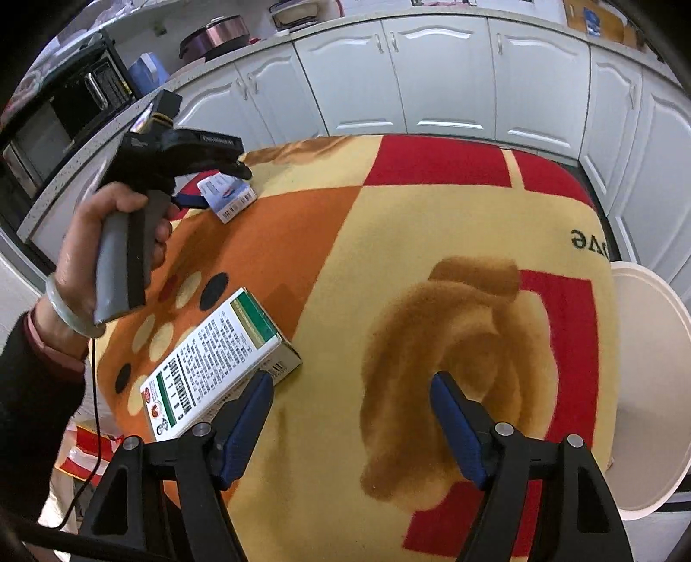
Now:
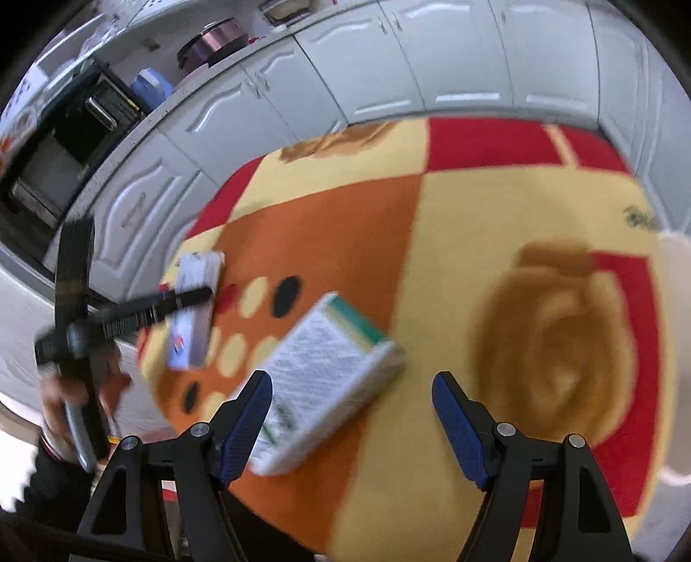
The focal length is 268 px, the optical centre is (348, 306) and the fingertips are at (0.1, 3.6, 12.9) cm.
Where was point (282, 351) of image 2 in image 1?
[193, 338]
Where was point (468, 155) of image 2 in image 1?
[411, 171]
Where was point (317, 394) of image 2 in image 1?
[212, 379]
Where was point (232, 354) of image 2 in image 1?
[162, 341]
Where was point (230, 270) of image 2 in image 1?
[175, 262]
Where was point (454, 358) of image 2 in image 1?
[348, 361]
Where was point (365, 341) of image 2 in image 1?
[258, 335]
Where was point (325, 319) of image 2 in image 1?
[230, 312]
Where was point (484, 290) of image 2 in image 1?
[390, 299]
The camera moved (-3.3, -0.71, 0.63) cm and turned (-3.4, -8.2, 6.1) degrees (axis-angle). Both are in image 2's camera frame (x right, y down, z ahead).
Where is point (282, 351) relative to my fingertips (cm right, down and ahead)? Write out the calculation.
Match in image 1: (193, 338)
Lens distortion: too large to triangulate
Depth: about 14.8 cm
Right of the camera: about -3.8 cm
Down from the camera: about 2.5 cm
Offset = (right, down, depth) - fingertips = (-3.8, 2.5, 14.8) - (0.1, 3.6, 12.9) = (-3.9, -1.1, 1.9) cm
Is that point where the fingertips would close? no
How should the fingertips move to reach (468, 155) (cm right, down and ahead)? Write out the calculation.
Match in image 1: (411, 171)
Lens distortion: too large to triangulate
Depth: about 18.5 cm
Right of the camera: about 10.3 cm
Down from the camera: about -13.0 cm
Offset = (right, down, depth) - fingertips = (10.3, -13.0, 18.5) - (0.1, 3.6, 12.9) = (10.2, -16.6, 5.6) cm
Is that point where the fingertips would close? no
